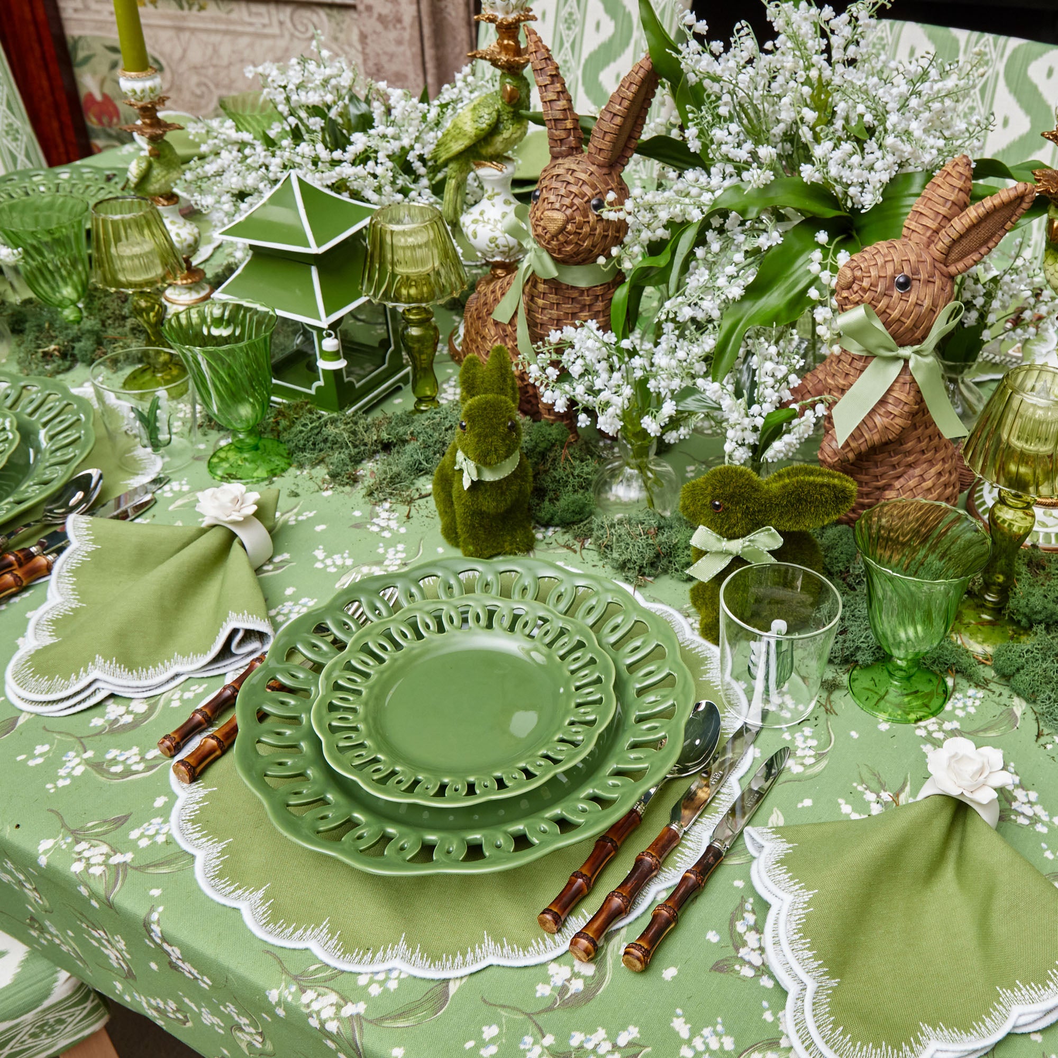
Query: I'm trying to tell which is farther from the camera, the stacked green plate set located at (463, 716) or the brass candlestick located at (161, 179).
Result: brass candlestick
Query: Could you tell me how long the stacked green plate set located at (463, 716) is in the real world (millimeters)? Leave out the unit.
Result: 301
Query: Guess how far the green lace dinner plate located at (484, 823) is from the lens. (in millimeters) Leave out the unit.
Result: 871
